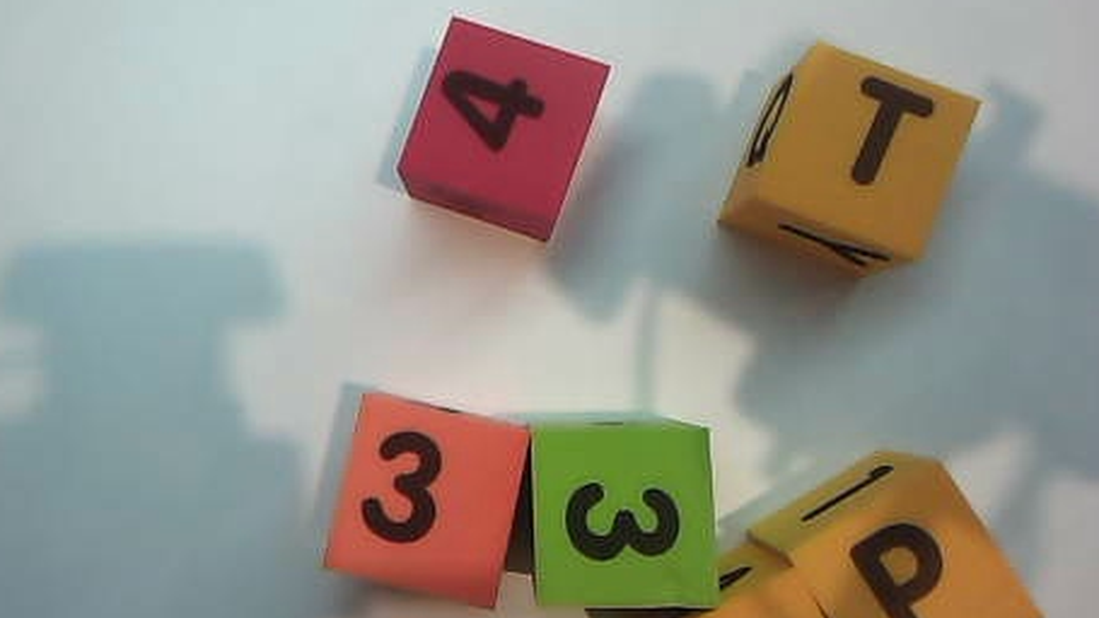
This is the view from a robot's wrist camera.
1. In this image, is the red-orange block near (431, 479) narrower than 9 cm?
yes
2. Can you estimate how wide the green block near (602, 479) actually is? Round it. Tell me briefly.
In reality, the green block near (602, 479) is 5 cm wide.
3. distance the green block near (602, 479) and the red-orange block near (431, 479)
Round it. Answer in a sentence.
The vector from the green block near (602, 479) to the red-orange block near (431, 479) has a length of 5 cm.
